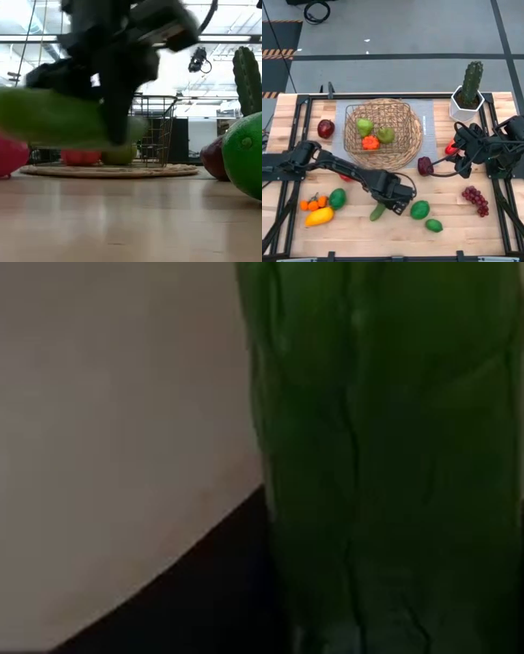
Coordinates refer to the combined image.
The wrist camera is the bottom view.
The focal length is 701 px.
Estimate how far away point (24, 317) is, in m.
0.13
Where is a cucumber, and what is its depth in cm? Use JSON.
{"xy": [378, 374], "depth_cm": 7.0}
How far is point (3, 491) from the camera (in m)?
0.15
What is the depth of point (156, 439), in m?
0.15
